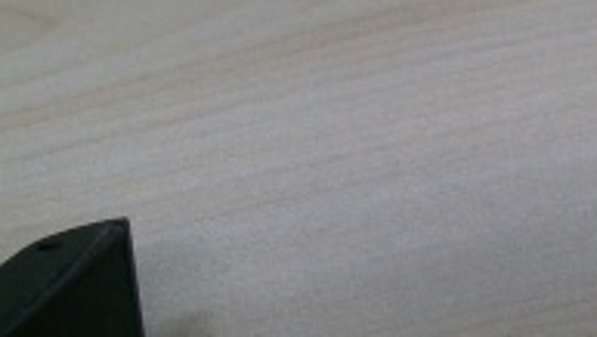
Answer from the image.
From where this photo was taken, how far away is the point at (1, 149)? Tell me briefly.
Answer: Maybe 12.6cm.
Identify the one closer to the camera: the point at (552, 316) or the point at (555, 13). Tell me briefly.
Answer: Closer: the point at (552, 316)
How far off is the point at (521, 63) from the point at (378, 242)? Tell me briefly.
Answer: It comes to 4.4cm.
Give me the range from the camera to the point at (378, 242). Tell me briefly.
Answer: Estimated at 10.7cm.
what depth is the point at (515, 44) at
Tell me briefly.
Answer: I'd say 12.2cm.
